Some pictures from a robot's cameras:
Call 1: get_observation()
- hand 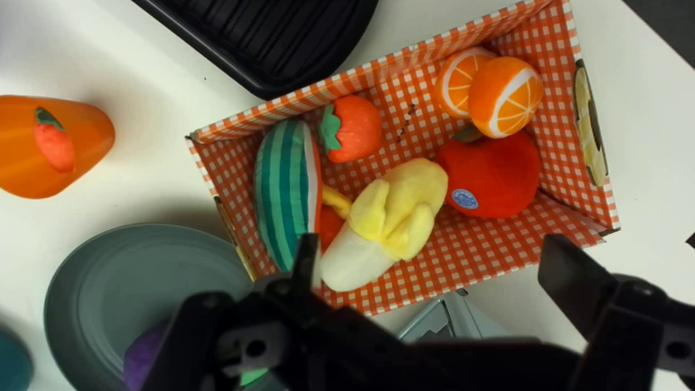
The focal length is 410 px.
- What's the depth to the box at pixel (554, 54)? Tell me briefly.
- 277 mm or so.
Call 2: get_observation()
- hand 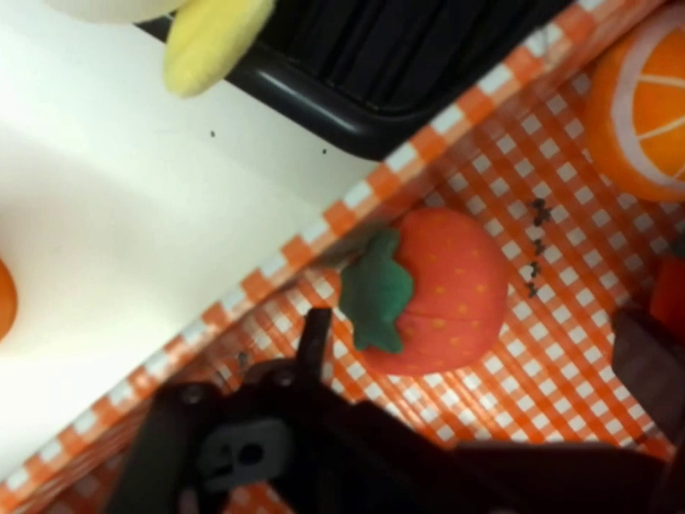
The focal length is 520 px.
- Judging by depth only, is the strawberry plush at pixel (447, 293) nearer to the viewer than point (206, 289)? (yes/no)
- yes
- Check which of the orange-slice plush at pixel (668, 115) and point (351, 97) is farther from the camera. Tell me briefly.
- Point (351, 97) sits farther back.
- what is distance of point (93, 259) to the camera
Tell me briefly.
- Approximately 211 mm.
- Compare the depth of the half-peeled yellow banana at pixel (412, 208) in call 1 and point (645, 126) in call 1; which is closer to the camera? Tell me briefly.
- The closer one is the half-peeled yellow banana at pixel (412, 208) in call 1.
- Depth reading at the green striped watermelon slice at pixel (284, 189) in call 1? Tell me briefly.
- Around 304 mm.
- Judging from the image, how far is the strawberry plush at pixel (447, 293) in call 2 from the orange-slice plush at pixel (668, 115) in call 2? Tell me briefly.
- Just about 76 mm.
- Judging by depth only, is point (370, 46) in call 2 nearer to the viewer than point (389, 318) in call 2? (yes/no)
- no
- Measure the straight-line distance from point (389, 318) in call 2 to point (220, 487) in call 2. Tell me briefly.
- About 59 mm apart.
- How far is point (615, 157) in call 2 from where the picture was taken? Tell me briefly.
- Depth: 151 mm.
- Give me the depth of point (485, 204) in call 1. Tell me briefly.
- Roughly 314 mm from the viewpoint.
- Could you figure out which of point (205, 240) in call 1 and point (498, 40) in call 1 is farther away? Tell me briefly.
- Probably point (205, 240) in call 1.
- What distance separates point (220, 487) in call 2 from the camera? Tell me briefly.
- About 114 mm from the camera.
